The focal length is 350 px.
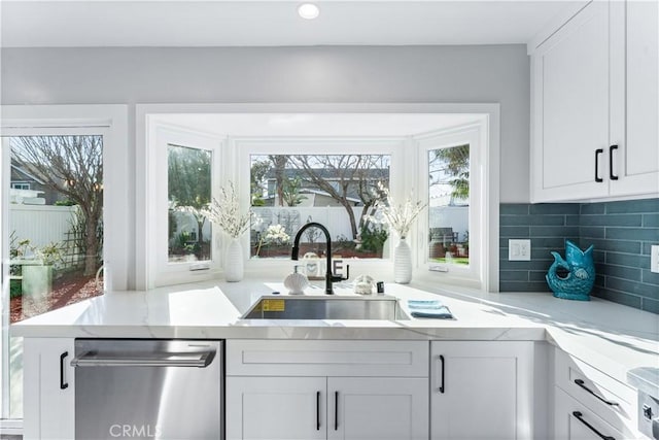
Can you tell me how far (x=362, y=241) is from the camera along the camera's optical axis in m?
2.36

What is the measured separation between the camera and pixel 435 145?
2.21 metres

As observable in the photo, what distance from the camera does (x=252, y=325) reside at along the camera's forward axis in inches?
53.9

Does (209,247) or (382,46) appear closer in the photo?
(382,46)

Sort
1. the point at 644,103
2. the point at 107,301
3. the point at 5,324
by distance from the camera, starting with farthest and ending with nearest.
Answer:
1. the point at 5,324
2. the point at 107,301
3. the point at 644,103

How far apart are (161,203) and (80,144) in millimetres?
571

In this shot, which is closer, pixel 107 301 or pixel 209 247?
pixel 107 301

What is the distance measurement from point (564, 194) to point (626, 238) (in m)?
0.35

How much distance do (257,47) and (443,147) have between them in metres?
1.25

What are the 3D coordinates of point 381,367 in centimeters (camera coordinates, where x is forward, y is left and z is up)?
(137, -21, -58)

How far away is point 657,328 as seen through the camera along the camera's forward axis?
4.28 ft

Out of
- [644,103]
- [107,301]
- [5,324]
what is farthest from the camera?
[5,324]

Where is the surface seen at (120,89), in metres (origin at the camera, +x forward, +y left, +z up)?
(1.96, 1.18, 0.74)

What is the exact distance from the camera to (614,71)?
133cm

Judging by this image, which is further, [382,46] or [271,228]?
[271,228]

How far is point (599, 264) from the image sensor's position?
1.80m

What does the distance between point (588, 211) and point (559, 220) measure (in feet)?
0.45

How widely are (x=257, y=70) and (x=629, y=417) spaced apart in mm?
2111

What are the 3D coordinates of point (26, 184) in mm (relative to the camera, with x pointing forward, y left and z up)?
(2043, 1787, 206)

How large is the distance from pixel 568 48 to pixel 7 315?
332 cm

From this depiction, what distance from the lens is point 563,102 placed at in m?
1.62

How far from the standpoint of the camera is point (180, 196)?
7.16 feet

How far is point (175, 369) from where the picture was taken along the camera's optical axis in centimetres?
137
